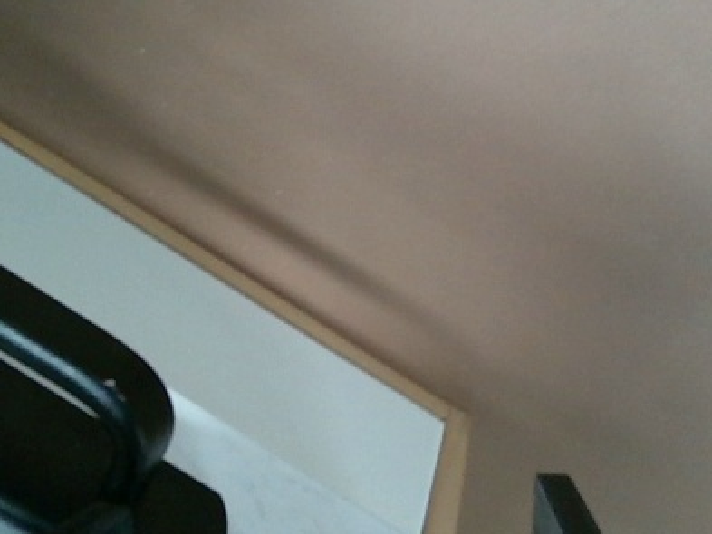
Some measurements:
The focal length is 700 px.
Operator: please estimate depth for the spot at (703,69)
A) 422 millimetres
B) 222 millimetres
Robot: B
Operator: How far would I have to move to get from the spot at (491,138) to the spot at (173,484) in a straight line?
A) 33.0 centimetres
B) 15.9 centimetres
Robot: B
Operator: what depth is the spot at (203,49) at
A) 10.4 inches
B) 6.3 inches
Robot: A
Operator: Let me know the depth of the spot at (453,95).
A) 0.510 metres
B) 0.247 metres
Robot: B
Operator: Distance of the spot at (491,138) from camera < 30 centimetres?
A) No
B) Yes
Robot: B
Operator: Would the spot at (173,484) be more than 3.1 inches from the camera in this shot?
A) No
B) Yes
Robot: B
